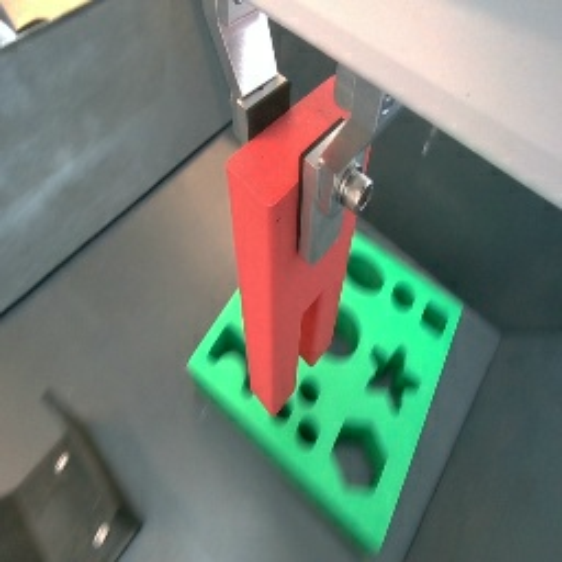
The camera sees the spot at [143, 330] at a depth of 442 mm.
distance from the spot at [198, 178] to the spot at [523, 481] is roughly 505 mm
Seen from the camera, of the spot at [244, 95] and the spot at [277, 497] the further one is the spot at [277, 497].
